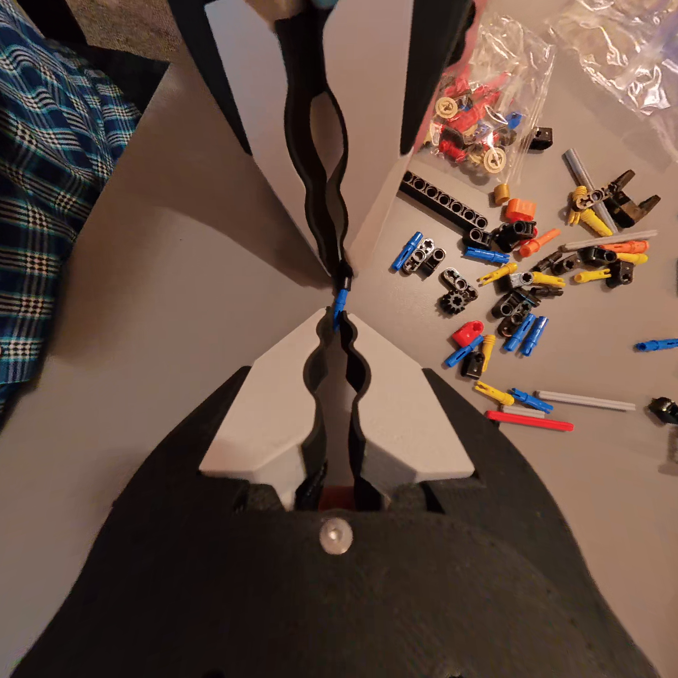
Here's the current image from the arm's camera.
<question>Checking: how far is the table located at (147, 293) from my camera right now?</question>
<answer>151 millimeters.</answer>
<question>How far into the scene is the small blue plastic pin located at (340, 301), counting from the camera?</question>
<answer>151 millimeters.</answer>
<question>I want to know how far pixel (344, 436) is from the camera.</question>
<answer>152 millimeters.</answer>
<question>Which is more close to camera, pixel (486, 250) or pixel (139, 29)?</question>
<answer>Pixel (486, 250).</answer>
